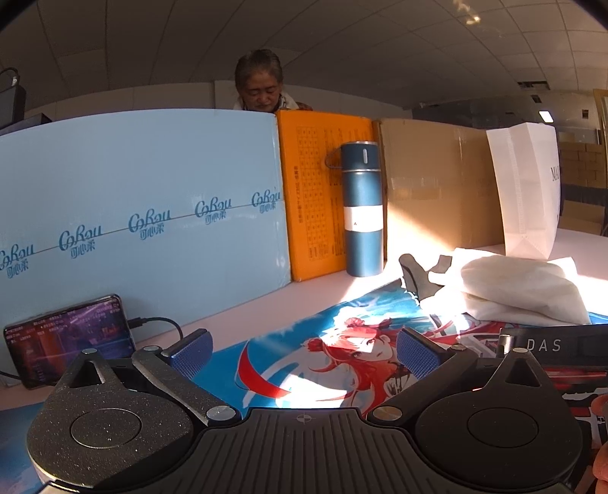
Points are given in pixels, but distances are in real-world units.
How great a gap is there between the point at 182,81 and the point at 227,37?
1.192 metres

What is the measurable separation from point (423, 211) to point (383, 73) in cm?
413.3

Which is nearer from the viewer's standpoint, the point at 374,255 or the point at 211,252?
the point at 211,252

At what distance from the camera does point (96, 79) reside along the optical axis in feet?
7.081

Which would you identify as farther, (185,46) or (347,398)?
(185,46)

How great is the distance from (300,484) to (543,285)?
0.367m

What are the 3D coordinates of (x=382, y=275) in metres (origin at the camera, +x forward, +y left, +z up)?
(0.464, -0.128, -0.025)

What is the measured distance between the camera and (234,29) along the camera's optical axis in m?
2.101

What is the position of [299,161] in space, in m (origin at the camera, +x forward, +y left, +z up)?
(0.434, 0.010, 0.158)

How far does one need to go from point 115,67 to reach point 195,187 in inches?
133.58

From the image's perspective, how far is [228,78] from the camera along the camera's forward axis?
3306mm

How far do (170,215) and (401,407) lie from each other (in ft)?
1.045

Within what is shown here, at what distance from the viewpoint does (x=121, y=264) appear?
26.9 cm

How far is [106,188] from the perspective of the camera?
0.246 meters

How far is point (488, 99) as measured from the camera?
155.67 inches

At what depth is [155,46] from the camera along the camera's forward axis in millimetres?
2003

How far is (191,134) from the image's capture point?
309mm

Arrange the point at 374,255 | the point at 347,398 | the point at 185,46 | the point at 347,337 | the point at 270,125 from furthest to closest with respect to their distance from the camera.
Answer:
the point at 185,46 → the point at 374,255 → the point at 270,125 → the point at 347,337 → the point at 347,398

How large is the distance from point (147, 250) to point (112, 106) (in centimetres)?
380.2

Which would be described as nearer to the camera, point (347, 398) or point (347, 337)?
point (347, 398)

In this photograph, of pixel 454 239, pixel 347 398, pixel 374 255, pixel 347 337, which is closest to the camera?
pixel 347 398

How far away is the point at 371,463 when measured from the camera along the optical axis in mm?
45

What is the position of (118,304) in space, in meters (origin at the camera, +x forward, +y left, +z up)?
(0.255, 0.201, -0.047)
